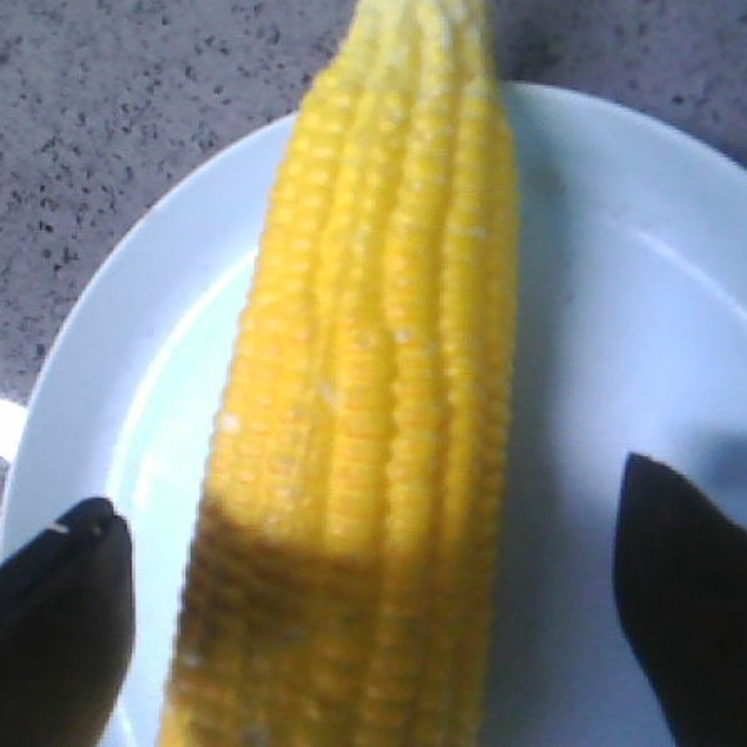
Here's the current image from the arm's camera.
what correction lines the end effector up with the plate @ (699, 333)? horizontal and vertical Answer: 5.4 cm to the right; 2.0 cm up.
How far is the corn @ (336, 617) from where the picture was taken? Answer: 11.1 cm.
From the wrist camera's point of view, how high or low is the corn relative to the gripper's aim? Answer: 0.5 cm down.
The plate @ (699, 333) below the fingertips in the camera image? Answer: No.
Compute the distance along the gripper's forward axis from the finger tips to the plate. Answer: 3.4 cm.
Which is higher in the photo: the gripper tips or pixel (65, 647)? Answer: The gripper tips.
